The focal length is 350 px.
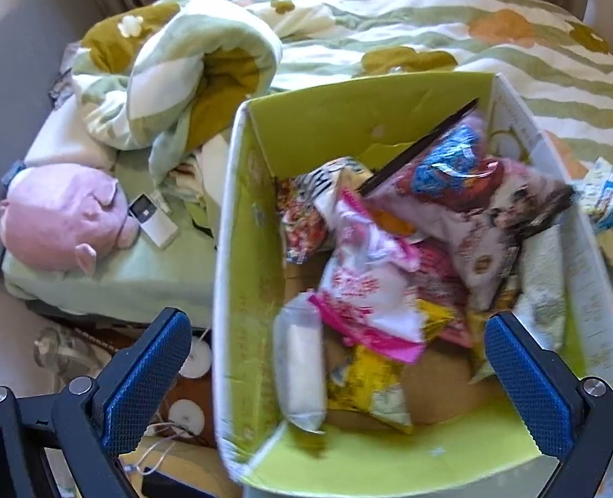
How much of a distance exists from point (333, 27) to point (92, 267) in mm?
827

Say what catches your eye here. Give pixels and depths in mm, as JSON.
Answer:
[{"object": "white remote", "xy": [152, 220], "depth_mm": 659}, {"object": "large brown chip bag", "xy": [471, 206], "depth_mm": 198}, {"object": "green cardboard box", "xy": [251, 262], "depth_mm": 262}, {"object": "black smartphone", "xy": [183, 488], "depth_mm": 512}, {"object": "pink plush pig", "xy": [53, 217], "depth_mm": 567}, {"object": "pink bag", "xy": [375, 285], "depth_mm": 213}]

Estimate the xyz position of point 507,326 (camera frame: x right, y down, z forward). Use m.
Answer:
(0.059, 0.025, 0.090)

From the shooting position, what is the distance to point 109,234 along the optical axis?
602 mm

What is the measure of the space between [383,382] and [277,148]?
229 millimetres

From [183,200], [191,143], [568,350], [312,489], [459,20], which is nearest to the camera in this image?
[312,489]

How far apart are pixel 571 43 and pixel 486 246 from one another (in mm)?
1054

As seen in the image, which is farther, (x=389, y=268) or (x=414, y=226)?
(x=414, y=226)

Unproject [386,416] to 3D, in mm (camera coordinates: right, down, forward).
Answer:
(57, 128, 237)

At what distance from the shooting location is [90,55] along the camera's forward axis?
0.660 metres

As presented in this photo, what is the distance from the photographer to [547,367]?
6.9 centimetres

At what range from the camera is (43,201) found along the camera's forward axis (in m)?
0.574

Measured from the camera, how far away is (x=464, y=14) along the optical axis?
75.1 cm

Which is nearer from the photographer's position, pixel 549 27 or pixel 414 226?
pixel 414 226

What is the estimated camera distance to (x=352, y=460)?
8.01 inches

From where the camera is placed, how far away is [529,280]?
0.201m

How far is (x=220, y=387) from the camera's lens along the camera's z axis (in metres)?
0.186

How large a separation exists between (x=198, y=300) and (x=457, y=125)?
0.579m
